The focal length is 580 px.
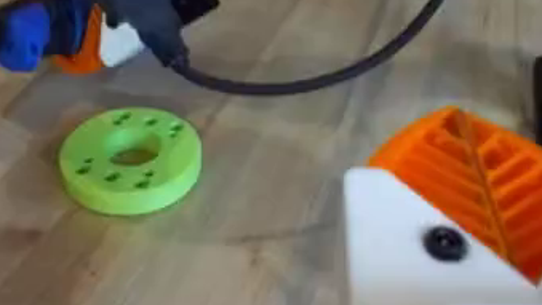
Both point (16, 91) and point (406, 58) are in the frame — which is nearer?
point (16, 91)

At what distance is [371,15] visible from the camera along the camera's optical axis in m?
0.60

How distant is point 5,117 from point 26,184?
0.08 metres

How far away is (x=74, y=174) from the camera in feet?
1.22

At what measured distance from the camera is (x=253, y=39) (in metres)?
0.55

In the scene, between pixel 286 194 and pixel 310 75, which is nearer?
pixel 286 194

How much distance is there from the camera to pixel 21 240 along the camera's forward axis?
357 millimetres

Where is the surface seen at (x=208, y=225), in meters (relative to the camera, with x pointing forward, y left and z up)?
(0.374, 0.038, -0.046)

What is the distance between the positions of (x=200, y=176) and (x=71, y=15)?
0.15 metres

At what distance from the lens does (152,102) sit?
46.2cm

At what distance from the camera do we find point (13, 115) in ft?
1.45

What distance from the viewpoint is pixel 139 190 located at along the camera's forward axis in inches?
14.26

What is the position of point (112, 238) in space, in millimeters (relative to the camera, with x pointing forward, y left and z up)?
(362, 94, -51)

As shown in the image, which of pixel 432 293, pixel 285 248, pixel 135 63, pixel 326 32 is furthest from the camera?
pixel 326 32

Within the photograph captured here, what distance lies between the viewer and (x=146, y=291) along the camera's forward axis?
33.6 cm

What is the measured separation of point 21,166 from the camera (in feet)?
1.32

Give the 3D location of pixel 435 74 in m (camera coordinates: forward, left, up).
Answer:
(0.527, -0.153, 0.072)

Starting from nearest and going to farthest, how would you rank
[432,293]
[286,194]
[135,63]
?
[432,293] < [286,194] < [135,63]

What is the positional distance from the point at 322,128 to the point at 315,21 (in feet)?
0.57

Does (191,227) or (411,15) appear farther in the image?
(411,15)

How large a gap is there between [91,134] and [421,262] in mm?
325

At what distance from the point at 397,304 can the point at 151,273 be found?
0.26 m

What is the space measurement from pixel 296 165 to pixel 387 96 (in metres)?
0.12
